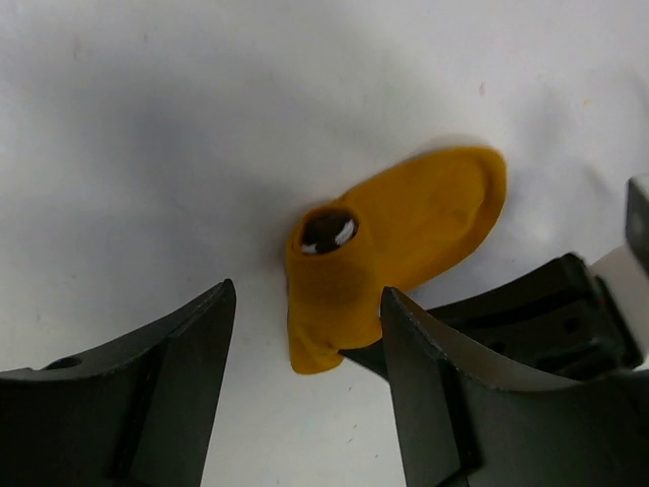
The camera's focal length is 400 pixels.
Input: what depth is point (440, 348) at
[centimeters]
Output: 8.7 cm.
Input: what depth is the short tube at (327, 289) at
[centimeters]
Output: 18.0 cm.
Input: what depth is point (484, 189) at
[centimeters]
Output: 24.0 cm.
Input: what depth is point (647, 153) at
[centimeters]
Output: 34.6 cm.
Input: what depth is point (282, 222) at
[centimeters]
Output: 18.7 cm.
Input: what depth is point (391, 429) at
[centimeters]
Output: 32.2 cm.
